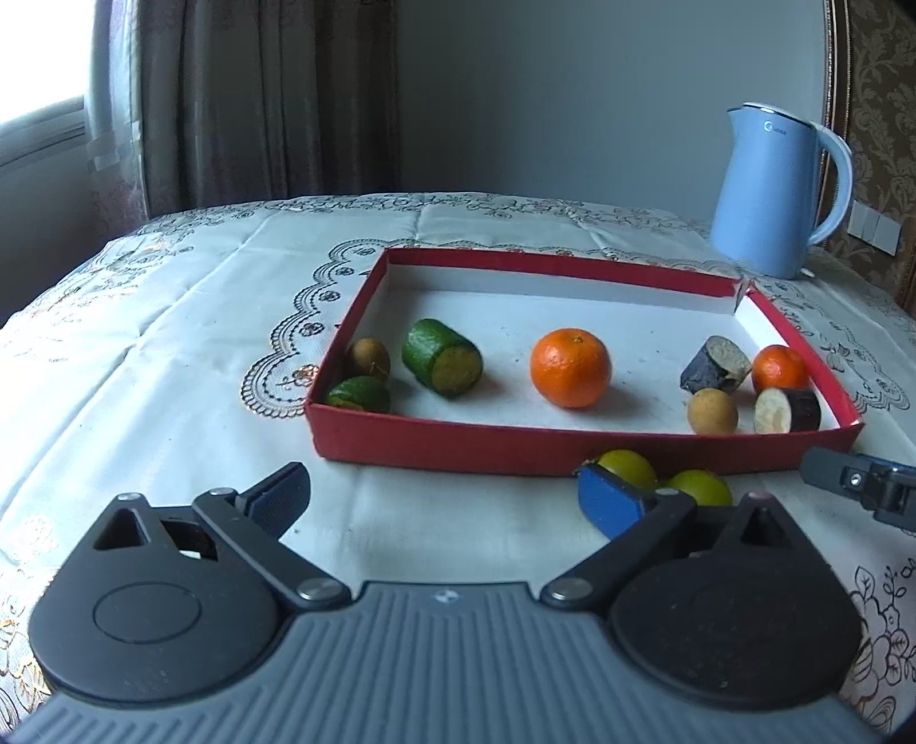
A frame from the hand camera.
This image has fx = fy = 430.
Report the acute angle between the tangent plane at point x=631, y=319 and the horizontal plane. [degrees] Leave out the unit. 3
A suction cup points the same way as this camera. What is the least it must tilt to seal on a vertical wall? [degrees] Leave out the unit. 37
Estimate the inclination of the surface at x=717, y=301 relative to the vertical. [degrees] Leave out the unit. 17
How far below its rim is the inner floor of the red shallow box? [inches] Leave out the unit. 1.3
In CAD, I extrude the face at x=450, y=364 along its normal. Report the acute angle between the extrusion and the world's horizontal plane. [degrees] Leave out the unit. 17
